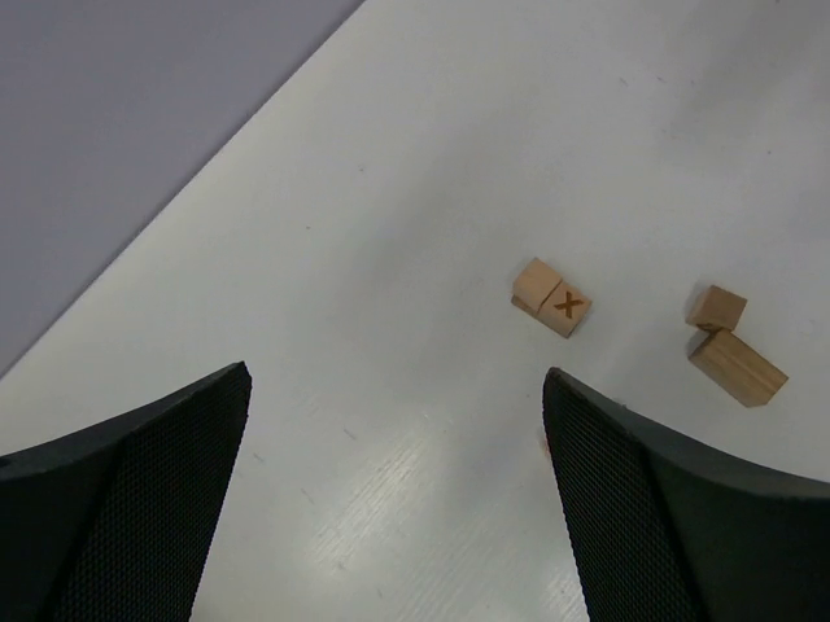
Operator: Jaw opening for the block at (745, 375) (mm)? Just the number.
Robot: 39
